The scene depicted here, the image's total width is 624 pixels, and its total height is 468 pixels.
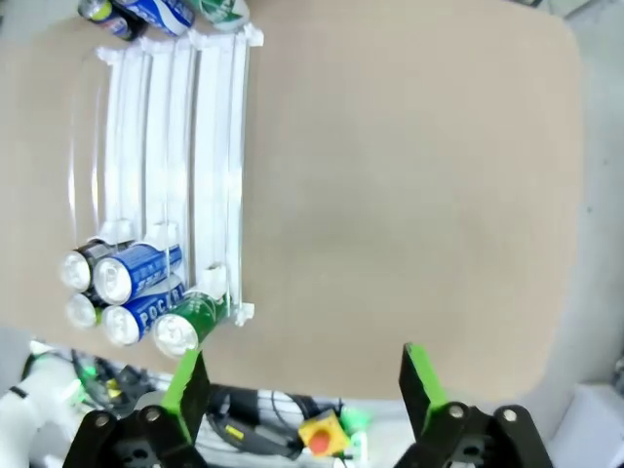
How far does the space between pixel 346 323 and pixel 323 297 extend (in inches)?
1.90

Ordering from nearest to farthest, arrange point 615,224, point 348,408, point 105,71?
point 105,71, point 348,408, point 615,224

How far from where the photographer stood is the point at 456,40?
1.264 feet

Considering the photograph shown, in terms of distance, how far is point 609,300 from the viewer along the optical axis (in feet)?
4.20

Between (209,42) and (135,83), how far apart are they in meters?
0.12

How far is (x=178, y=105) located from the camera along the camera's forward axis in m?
0.43

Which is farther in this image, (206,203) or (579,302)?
(579,302)

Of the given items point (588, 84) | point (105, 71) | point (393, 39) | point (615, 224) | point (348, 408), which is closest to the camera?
point (393, 39)

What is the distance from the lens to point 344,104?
41.6cm

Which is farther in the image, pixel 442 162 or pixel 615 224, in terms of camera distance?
pixel 615 224

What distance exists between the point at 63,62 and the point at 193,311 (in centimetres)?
47.5

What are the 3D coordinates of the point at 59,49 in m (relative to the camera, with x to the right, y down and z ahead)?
(-0.431, -0.328, 0.424)

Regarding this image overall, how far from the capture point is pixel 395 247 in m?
0.45

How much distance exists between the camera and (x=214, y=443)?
71.1 centimetres

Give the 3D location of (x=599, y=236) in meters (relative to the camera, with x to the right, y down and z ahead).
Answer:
(1.292, -0.027, 1.236)

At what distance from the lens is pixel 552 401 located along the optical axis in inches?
55.79

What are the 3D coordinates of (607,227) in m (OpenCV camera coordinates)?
(1.348, -0.067, 1.224)

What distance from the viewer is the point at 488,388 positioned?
1.560 feet

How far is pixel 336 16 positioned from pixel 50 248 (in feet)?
1.91

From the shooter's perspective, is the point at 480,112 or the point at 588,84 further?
the point at 588,84

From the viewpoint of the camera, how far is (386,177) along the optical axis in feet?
1.41

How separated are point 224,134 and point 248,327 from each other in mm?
264

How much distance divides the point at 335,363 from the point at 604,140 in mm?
1567
